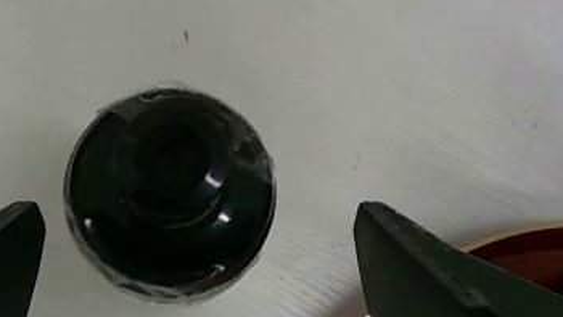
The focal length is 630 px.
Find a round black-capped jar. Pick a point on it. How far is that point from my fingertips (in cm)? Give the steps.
Where the fingertips would meet: pixel (196, 217), depth ≈ 14.9 cm
Round black-capped jar: pixel (172, 192), depth ≈ 13.3 cm
Ahead = object depth - fingertip depth = 13.3 - 14.9 = -1.6 cm
Right of the fingertips ≈ -0.5 cm
Down from the fingertips ≈ -0.7 cm
Total distance = √(ahead² + right² + down²) = √((-1.6)² + (-0.5)² + (-0.7)²) = 1.8 cm
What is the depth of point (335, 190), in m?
0.287
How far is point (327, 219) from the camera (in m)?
0.283
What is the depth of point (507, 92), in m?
0.310
